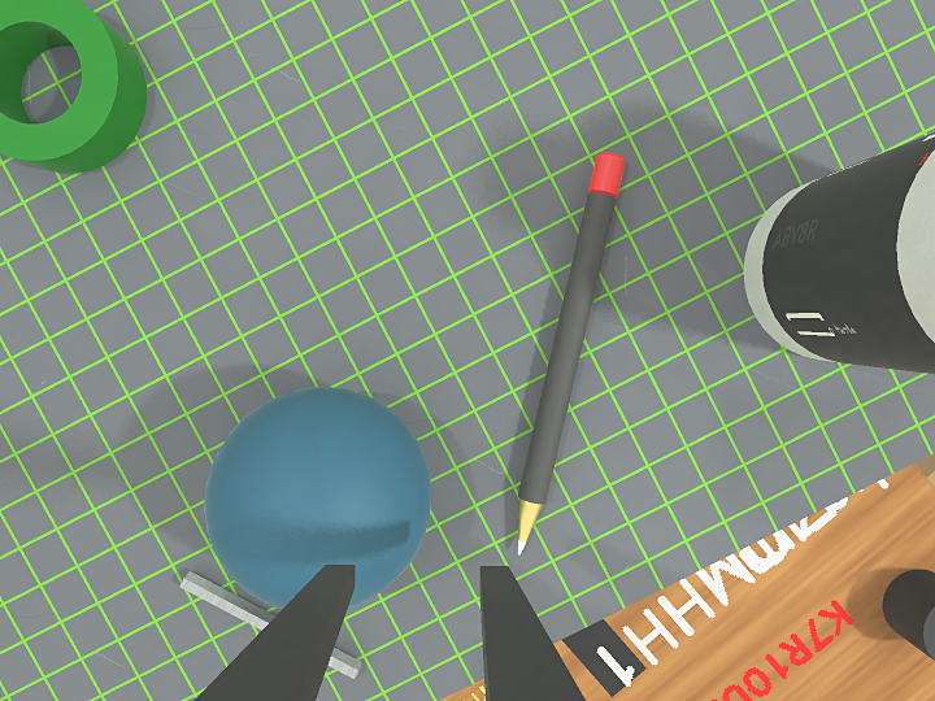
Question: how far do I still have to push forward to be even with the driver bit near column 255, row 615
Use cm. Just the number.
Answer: 7.2

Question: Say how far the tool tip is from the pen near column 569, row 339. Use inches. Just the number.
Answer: 3.9

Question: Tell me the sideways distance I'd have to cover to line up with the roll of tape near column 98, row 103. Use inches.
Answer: 4.1 left

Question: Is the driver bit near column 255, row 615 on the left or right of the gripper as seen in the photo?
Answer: left

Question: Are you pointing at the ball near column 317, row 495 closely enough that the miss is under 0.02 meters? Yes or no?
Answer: no

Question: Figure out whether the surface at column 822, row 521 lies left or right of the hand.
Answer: right

